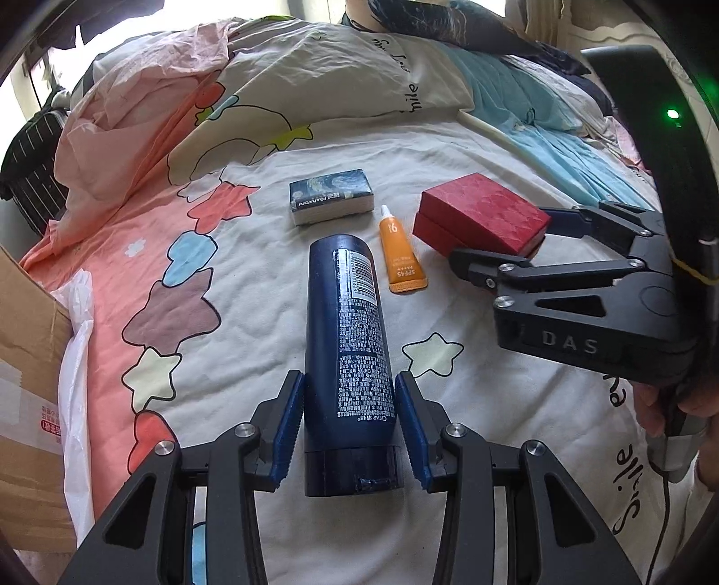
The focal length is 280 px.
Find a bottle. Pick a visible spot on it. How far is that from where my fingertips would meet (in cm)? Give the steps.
Where the fingertips would meet: pixel (348, 380), depth ≈ 13.1 cm
Bottle: pixel (348, 342), depth ≈ 11.1 cm
Forward = object depth - fingertip depth = 11.1 - 13.1 = -2.0 cm
Right of the fingertips ≈ 0.0 cm
Down from the fingertips ≈ -2.1 cm
Straight-line distance = √(forward² + right² + down²) = √((-2.0)² + 0.0² + (-2.1)²) = 2.9 cm
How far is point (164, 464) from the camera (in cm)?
5.6
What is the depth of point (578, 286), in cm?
8.3
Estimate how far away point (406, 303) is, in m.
0.164
